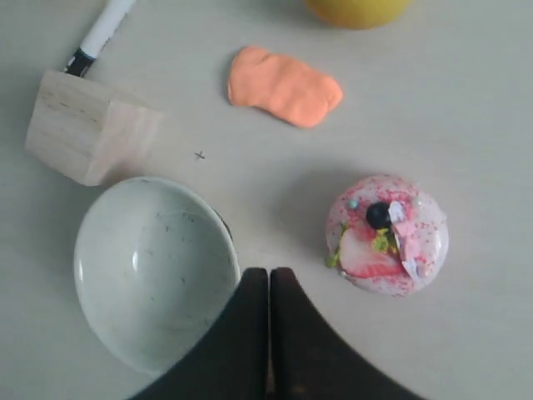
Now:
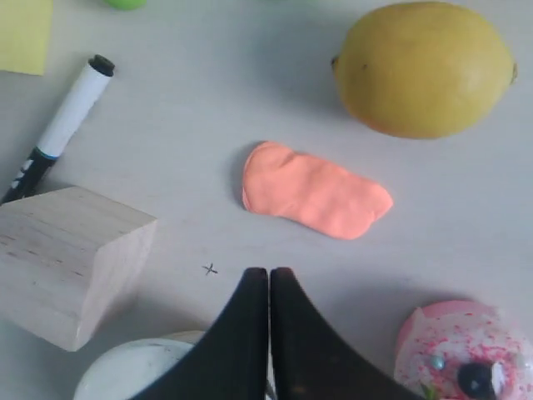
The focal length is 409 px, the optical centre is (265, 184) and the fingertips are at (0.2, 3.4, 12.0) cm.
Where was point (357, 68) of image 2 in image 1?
out of view
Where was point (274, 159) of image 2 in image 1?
[254, 58]
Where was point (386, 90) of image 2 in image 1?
out of view
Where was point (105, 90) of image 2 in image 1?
[134, 4]
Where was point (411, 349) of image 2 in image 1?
[338, 200]
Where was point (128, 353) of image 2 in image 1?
[126, 186]
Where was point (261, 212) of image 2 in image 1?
[241, 102]
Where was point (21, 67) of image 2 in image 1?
out of view
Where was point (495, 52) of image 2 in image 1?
out of view
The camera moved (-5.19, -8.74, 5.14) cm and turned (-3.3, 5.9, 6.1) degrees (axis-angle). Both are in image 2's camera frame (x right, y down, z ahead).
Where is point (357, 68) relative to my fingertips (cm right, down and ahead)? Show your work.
In image 1: out of view, so can't triangulate
Estimated depth ≈ 17.1 cm
Right of the camera = (x - centre x) × depth / focal length = (357 - 265) × 17.1 / 409 = 3.8 cm
Down from the camera = (y - centre y) × depth / focal length = (68 - 184) × 17.1 / 409 = -4.8 cm
From the fingertips = (right, down, depth) - fingertips = (3.8, -4.8, 17.1) - (0.2, 3.4, 12.0) = (3.6, -8.2, 5.1) cm
Would closing now pinch that exact spot? no
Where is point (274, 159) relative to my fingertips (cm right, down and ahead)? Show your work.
In image 1: (254, 58)
Lens distortion: small
With the camera's turn undone = (254, 58) rotated by (3.3, -5.9, -6.1) degrees = (196, 35)
Shift in y = 35 - 159 = -124 px
Pixels from centre = 35 - 184 = -149 px
Depth = (focal length × move down - pixels from centre × move ahead) / shift = (409 × (-8.74) - (-149) × 5.14) / (-124) = (-3574.66 - (-765.86)) / (-124) = -2808.8 / (-124) = 22.7 cm
Right of the camera = (x - centre x) × depth / focal length = (274 - 265) × 22.7 / 409 = 0.5 cm
Down from the camera = (y - centre y) × depth / focal length = (159 - 184) × 22.7 / 409 = -1.4 cm
From the fingertips = (right, down, depth) - fingertips = (0.5, -1.4, 22.7) - (0.2, 3.4, 12.0) = (0.3, -4.8, 10.7) cm
Would closing now pinch that exact spot? no
